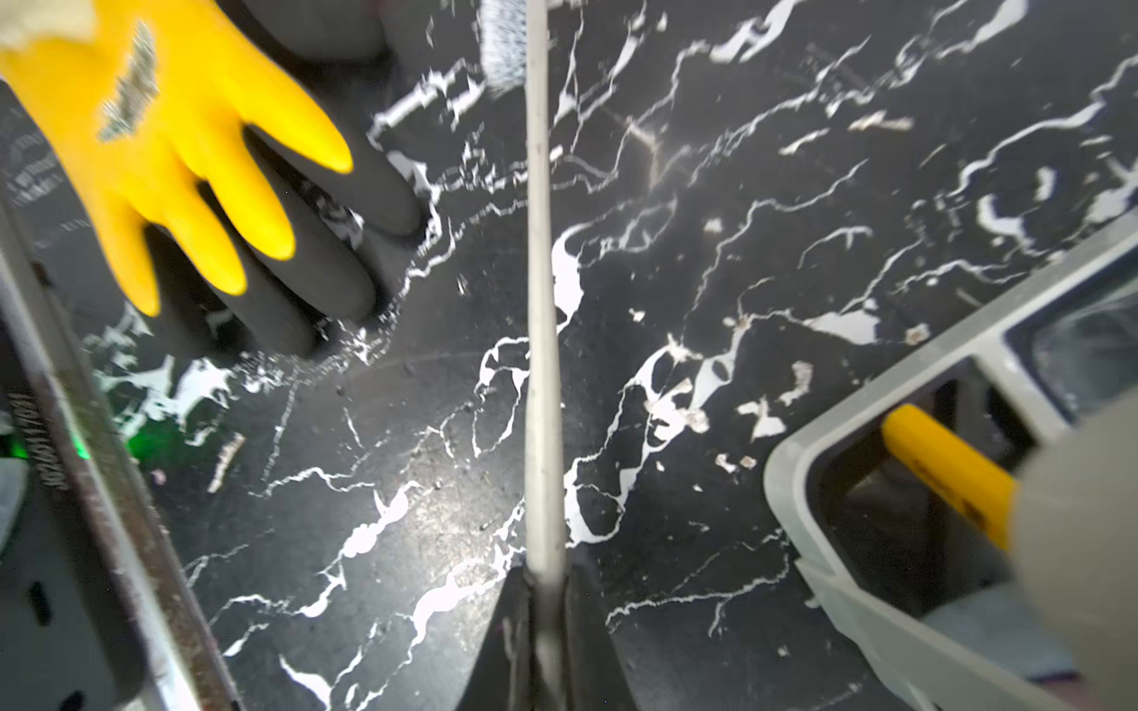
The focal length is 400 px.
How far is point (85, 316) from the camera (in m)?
0.165
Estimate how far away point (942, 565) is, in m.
0.113
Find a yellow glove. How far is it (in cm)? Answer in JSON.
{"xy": [144, 102], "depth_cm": 14.7}
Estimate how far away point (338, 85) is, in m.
0.173
